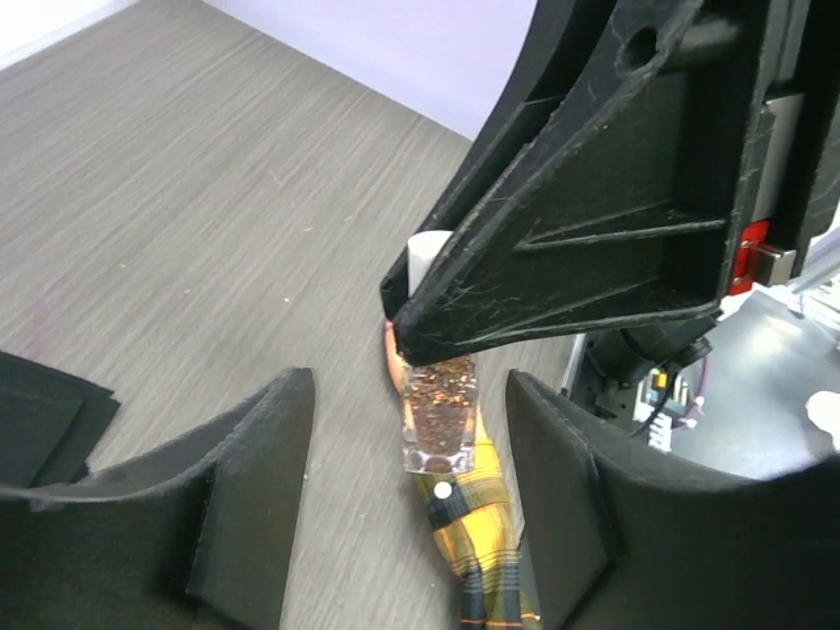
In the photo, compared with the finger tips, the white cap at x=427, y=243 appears higher.
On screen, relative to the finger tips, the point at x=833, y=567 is lower.
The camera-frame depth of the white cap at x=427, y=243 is 5.1 inches.
